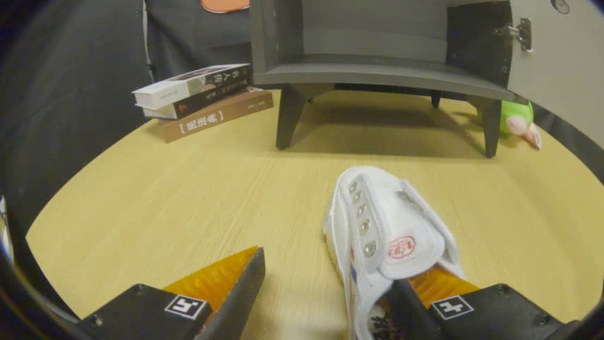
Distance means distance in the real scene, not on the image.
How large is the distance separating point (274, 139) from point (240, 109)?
0.15 m

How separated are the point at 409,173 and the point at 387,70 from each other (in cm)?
15.3

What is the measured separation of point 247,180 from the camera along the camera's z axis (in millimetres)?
280

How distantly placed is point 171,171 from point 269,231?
206 millimetres

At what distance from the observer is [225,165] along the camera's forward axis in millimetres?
318

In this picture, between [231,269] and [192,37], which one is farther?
[192,37]

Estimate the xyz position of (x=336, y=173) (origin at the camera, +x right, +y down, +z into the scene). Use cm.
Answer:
(4.3, 0.6, 28.2)

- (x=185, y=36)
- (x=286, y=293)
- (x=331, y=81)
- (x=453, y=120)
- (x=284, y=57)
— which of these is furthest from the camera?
(x=185, y=36)

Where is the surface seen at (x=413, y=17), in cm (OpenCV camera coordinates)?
(24.5, -40.1, 36.8)

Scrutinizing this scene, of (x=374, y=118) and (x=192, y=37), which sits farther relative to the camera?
(x=192, y=37)

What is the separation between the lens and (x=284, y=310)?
13.5 cm

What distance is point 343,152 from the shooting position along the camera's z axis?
329 millimetres

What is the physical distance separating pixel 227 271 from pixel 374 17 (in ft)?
1.88

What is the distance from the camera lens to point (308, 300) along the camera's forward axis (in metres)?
0.14

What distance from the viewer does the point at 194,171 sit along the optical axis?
307 millimetres

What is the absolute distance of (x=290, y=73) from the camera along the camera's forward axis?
24.7 cm

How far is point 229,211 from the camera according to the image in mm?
231
